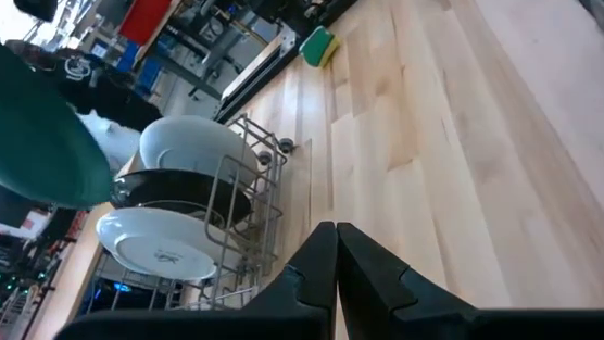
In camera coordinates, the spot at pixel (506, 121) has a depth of 329 millimetres.
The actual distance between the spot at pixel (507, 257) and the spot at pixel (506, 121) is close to 131 millimetres.
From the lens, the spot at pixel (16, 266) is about 2471 millimetres away.
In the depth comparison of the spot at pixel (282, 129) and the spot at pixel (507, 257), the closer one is the spot at pixel (507, 257).
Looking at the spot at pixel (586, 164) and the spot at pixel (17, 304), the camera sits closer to the spot at pixel (586, 164).
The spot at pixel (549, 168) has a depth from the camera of 280 millimetres.
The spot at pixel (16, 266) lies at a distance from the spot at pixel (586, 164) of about 3221 millimetres.
